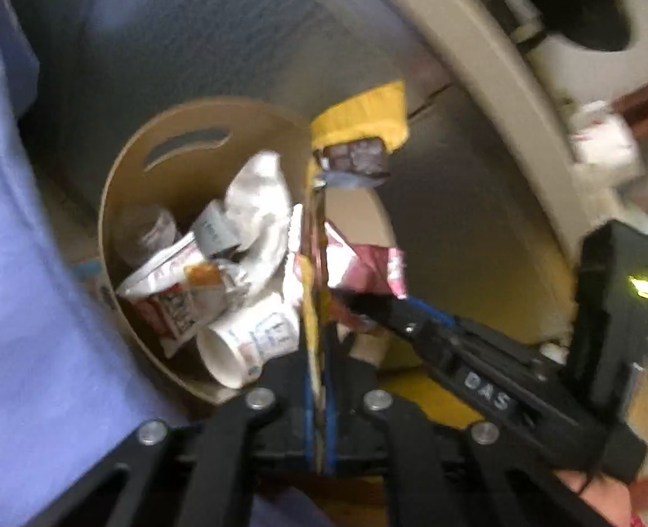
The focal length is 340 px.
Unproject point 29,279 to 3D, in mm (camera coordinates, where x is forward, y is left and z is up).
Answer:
(75, 87, -6)

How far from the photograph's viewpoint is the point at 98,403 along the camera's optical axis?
0.267 feet

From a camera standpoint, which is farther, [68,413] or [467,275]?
[467,275]

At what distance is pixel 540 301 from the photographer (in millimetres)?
377

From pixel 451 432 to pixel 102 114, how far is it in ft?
1.693

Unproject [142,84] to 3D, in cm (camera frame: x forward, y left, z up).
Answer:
(32.3, 21.2, 20.8)

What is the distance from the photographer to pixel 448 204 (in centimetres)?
32.8

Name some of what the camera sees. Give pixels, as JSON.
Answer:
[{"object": "yellow snack wrapper", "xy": [361, 117]}, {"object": "tan round bin", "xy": [127, 212]}, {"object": "white paper cup", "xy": [249, 346]}, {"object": "pink foil wrapper", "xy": [367, 267]}]

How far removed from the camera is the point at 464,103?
24.8cm

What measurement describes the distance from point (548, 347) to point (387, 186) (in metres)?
0.355

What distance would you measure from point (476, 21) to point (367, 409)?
248 millimetres

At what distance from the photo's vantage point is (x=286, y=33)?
9.70 inches

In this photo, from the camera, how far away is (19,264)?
0.074 meters

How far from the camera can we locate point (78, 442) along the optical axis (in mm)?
74

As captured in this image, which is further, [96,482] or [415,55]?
[415,55]

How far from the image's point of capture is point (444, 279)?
0.405m

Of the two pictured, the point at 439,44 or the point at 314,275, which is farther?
the point at 439,44

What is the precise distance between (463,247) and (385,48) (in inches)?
8.84
